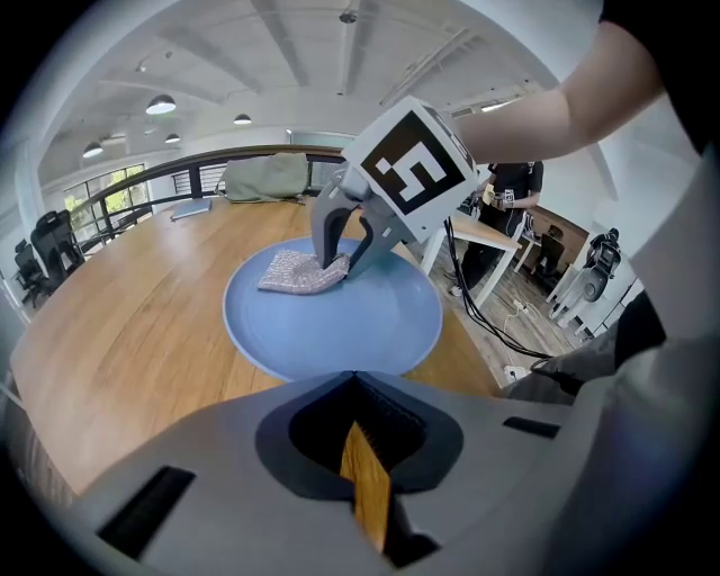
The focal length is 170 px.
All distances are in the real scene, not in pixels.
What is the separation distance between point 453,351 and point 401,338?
7.0cm

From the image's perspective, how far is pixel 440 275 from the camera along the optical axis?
2.011 m

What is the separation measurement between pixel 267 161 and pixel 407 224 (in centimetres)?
67.3

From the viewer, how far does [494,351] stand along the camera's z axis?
3.903 feet

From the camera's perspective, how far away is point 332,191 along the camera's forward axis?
153mm

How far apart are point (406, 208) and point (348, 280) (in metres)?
0.131

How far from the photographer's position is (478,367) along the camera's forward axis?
0.159m

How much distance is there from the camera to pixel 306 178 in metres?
0.570

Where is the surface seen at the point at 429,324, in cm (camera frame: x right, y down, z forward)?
(7.8, 4.0, 17.1)

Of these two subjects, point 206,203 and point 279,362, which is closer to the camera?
point 279,362

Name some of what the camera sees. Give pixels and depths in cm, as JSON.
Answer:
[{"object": "scrubber", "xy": [296, 272], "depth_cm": 21.1}]

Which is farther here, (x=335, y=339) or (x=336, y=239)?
(x=336, y=239)

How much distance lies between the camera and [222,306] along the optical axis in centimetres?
17.5

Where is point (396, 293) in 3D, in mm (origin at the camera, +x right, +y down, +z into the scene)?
(54, 7, 222)

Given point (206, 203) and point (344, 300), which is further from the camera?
point (206, 203)

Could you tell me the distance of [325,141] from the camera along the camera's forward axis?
13.860 ft

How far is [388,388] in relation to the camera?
0.264 ft

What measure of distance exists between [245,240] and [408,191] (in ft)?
1.127
